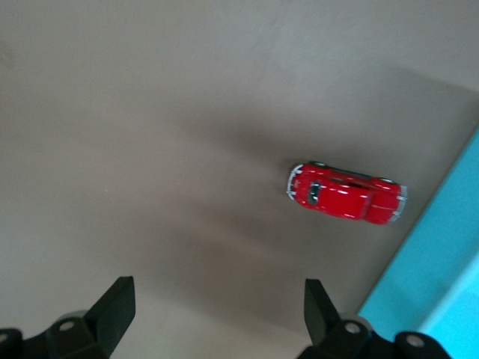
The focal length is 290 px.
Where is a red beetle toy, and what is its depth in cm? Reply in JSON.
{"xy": [346, 195], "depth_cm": 26.3}
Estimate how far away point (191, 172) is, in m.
0.33
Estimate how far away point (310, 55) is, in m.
0.27
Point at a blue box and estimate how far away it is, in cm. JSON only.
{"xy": [442, 277], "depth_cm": 22.5}
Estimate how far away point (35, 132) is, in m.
0.34
